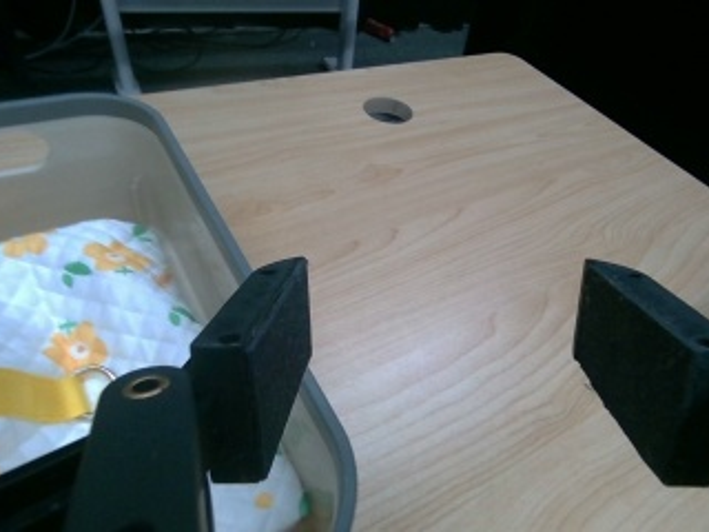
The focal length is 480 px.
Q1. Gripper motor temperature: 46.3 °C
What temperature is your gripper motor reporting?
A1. My gripper motor is reporting 46.3 °C.

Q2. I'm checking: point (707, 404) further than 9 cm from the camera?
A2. no

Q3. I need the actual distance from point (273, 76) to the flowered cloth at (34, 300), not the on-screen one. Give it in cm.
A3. about 168.4 cm

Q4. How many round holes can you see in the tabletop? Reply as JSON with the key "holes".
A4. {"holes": 1}

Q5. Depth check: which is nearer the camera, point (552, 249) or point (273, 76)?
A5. point (552, 249)

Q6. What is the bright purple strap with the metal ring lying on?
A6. The strap is yellow; it's on quilted fabric.

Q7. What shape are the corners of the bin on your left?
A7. Rounded

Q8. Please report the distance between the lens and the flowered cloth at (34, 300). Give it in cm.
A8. about 24.2 cm

